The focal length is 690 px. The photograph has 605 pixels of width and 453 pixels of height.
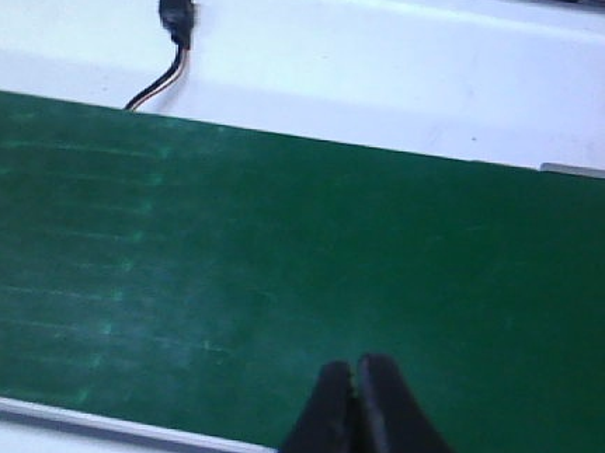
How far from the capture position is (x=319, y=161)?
32.8 cm

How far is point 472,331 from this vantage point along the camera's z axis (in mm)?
289

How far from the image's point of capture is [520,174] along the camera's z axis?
317 mm

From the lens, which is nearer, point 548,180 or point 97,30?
point 548,180

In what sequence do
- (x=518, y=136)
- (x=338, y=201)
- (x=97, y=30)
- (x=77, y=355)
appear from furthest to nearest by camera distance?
(x=97, y=30), (x=518, y=136), (x=338, y=201), (x=77, y=355)

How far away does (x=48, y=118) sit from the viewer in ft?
1.140

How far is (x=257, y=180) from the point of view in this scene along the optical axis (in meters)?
0.326

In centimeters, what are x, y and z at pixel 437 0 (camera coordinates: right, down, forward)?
(8.9, -15.0, 45.5)

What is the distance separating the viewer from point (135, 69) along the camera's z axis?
445 mm

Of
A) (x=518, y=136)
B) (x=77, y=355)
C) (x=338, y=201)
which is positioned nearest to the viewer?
(x=77, y=355)

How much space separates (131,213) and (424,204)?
0.441ft

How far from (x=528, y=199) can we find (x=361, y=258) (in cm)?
8.2

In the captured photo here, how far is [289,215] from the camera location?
0.317m

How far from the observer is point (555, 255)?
0.983 feet

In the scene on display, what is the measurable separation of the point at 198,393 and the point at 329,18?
271 millimetres

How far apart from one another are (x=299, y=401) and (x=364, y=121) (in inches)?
7.71

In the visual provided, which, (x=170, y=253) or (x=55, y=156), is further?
(x=55, y=156)

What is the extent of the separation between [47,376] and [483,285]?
18.6 centimetres

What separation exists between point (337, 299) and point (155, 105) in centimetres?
20.0

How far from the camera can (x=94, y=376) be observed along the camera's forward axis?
292mm

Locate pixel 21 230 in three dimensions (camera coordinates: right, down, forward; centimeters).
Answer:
(-12.6, 0.2, 32.3)

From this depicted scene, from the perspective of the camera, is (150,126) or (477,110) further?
(477,110)

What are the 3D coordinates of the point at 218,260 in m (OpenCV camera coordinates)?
(-0.037, 0.015, 0.311)
